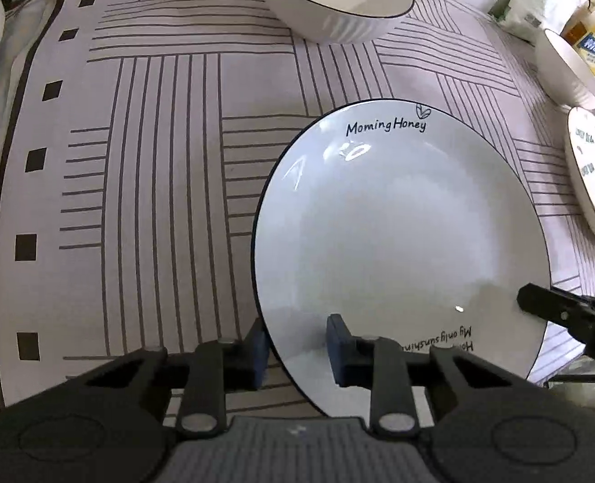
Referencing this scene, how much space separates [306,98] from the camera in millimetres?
225

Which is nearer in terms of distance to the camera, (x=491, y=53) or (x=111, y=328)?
(x=111, y=328)

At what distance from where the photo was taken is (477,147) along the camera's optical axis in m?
0.202

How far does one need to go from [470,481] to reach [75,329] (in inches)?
7.33

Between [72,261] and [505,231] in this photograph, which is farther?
[505,231]

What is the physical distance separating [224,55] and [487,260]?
237 millimetres

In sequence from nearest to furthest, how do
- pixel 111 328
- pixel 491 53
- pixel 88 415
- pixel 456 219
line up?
pixel 88 415 < pixel 111 328 < pixel 456 219 < pixel 491 53

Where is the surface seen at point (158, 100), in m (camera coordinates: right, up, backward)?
(-0.093, 0.095, -0.201)

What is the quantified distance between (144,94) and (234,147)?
0.254 feet

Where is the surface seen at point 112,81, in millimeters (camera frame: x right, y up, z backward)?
(-131, 115, -196)

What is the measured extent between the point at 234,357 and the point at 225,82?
19.1 centimetres

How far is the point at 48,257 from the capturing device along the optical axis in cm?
15.7

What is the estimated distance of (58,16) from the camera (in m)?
0.201

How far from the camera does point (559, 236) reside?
258 millimetres

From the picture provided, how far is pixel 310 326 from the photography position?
0.520 feet

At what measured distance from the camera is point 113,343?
155 mm

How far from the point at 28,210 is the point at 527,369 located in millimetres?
329

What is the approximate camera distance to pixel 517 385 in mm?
64

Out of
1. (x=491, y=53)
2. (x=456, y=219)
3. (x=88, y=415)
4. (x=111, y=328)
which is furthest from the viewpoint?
(x=491, y=53)

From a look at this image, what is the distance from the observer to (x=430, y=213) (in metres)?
0.200

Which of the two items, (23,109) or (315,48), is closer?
(23,109)

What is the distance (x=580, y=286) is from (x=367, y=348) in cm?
30.7

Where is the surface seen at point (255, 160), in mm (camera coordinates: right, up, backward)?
(-25, 49, -202)
